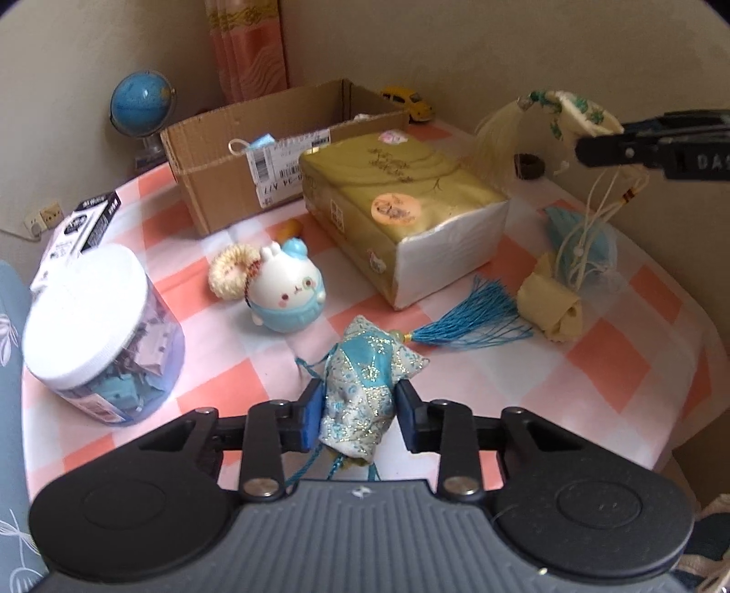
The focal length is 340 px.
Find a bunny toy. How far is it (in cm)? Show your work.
Pixel: (288, 288)
Endpoints: (269, 245), (298, 330)
Span in the image = sqrt((298 - 269)**2 + (330 - 245)**2) = 90 px
Real span ~ 5.3 cm
Depth = focal length * real span / span in the image = 340 * 5.3 / 90 = 20.0 cm
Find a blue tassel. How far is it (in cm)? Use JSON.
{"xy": [470, 319], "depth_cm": 21.2}
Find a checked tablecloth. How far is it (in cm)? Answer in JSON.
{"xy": [593, 365], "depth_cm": 18.5}
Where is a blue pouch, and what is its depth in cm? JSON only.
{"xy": [359, 394], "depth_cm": 13.1}
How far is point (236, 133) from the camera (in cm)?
33.5
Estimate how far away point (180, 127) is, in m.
0.291
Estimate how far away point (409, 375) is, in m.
0.144
